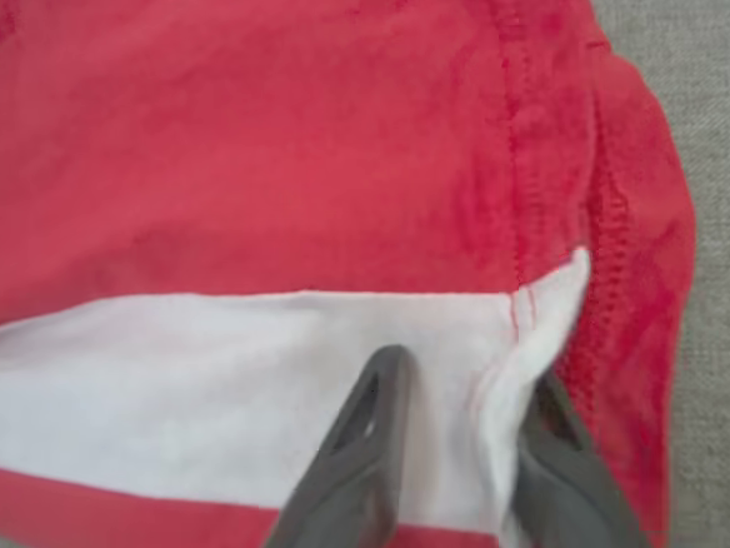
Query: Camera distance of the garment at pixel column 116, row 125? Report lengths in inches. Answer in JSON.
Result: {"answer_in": 5.6}
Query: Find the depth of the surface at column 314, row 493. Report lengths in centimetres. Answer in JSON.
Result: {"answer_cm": 7.6}
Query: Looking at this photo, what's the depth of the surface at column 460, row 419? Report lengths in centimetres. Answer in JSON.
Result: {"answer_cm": 9.6}
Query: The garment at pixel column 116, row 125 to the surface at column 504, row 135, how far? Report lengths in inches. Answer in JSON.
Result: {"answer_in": 3.3}
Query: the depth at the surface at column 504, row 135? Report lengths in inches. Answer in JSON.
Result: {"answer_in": 4.3}
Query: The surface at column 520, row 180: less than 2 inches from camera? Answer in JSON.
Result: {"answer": false}
